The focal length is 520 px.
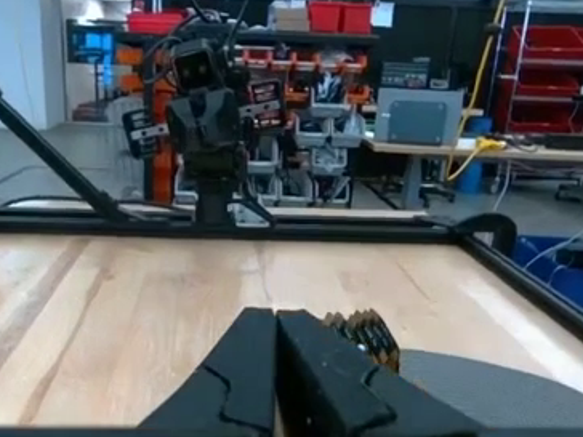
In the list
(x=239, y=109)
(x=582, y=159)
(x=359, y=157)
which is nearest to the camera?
(x=239, y=109)

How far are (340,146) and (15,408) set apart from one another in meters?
1.966

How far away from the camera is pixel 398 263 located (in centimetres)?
71.1

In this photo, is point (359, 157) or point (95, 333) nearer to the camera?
point (95, 333)

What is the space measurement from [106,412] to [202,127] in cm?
30.5

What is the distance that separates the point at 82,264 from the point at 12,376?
9.52 inches

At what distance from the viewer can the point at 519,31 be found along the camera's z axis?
3.791 m

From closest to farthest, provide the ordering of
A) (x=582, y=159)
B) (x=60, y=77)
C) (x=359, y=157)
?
(x=582, y=159) < (x=359, y=157) < (x=60, y=77)

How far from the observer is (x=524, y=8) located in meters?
3.927

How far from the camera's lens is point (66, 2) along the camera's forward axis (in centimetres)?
432.0

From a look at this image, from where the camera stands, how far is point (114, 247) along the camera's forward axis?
0.681m

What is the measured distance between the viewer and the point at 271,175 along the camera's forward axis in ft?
6.881

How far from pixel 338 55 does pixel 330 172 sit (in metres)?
0.470

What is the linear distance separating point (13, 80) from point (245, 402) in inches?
199.00

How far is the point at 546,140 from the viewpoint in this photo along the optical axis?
8.310ft

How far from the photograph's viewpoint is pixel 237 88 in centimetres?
60.2

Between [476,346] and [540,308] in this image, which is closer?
[476,346]

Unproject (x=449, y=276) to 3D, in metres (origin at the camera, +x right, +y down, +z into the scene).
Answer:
(0.193, 0.073, 0.681)

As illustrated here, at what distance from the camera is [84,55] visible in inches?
168.20

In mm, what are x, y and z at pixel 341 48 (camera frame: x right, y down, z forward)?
(196, -684, 2179)

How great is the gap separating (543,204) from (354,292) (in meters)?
3.853

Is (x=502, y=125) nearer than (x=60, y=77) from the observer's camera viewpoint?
Yes

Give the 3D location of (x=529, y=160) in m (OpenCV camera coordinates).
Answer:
(0.955, -0.232, 2.273)
